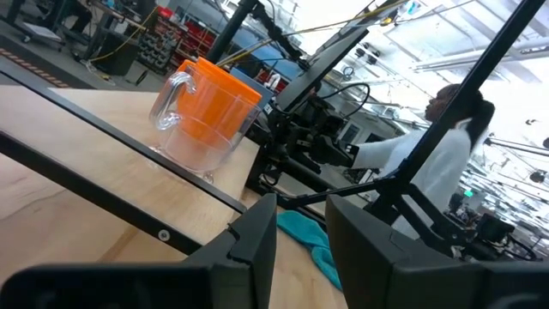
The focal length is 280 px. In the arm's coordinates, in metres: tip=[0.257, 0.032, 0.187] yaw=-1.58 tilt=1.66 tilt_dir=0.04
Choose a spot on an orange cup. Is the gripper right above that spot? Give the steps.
Orange cup: at (218, 98)
Going straight down, the gripper lands: below the picture
Error right in the picture: about -0.079 m
Error up in the picture: about 0.197 m
Picture right, in the arm's axes = (cos(yaw), sin(yaw)) = (cos(-1.58), sin(-1.58)) = (-0.009, -1.000)
Picture up, in the arm's axes = (-sin(yaw), cos(yaw)) = (1.000, -0.009)
Move = error right * picture right + error up * picture up = -0.079 * (-0.009, -1.000) + 0.197 * (1.000, -0.009) = (0.198, 0.077) m
Target = tip + move = (0.257, 0.032) + (0.198, 0.077) = (0.455, 0.109) m
Length of the move = sqrt(0.198^2 + 0.077^2) = 0.212 m
Lined up (within 0.02 m)? 0.212 >= 0.02, so no
